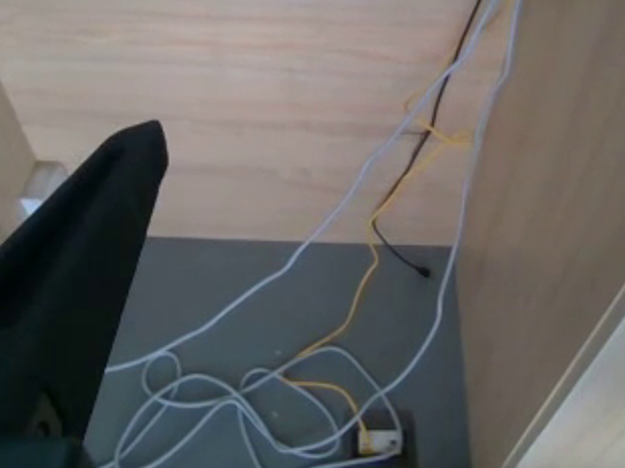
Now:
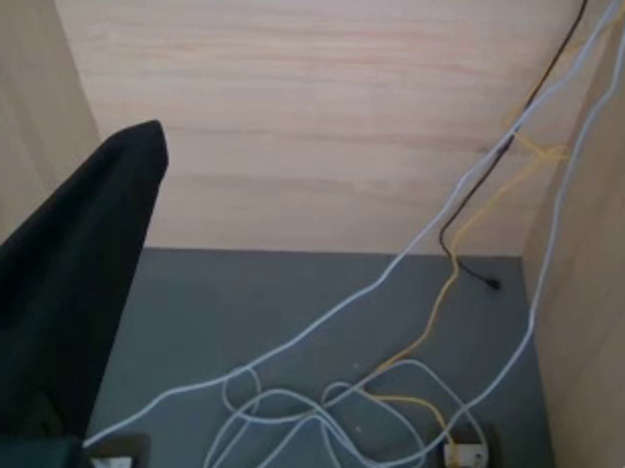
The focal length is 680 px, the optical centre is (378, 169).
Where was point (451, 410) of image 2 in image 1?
[367, 396]
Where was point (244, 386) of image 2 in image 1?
[164, 370]
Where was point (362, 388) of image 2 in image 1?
[281, 374]
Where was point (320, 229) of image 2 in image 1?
[249, 216]
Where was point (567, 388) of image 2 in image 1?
[480, 375]
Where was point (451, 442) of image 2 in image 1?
[363, 428]
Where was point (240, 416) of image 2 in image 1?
[157, 400]
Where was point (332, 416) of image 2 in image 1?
[248, 401]
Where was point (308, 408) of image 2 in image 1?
[225, 393]
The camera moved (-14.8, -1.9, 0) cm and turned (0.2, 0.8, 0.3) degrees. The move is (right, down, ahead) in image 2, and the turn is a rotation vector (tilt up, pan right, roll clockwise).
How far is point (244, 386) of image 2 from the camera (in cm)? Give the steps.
Same point in image 1: (164, 370)
Lens distortion: small
With the camera's turn undone = (164, 370) rotated by (-0.2, -0.8, -0.3) degrees = (154, 375)
Shift in x = 154 - 244 = -90 px
Pixels from centre = 154 - 378 = -224 px
Depth = (focal length * move right - pixels from centre * move ahead) / shift = (680 * (-14.8) - (-224) * 0) / (-90) = (-10064 - 0) / (-90) = -10064 / (-90) = 111.8 cm
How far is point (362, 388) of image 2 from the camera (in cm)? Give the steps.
Same point in image 1: (281, 374)
Lens distortion: small
With the camera's turn undone = (281, 374) rotated by (-0.2, -0.8, -0.3) degrees = (272, 378)
Shift in x = 272 - 362 = -90 px
Pixels from centre = 272 - 378 = -106 px
Depth = (focal length * move right - pixels from centre * move ahead) / shift = (680 * (-14.8) - (-106) * 0) / (-90) = (-10064 - 0) / (-90) = -10064 / (-90) = 111.8 cm
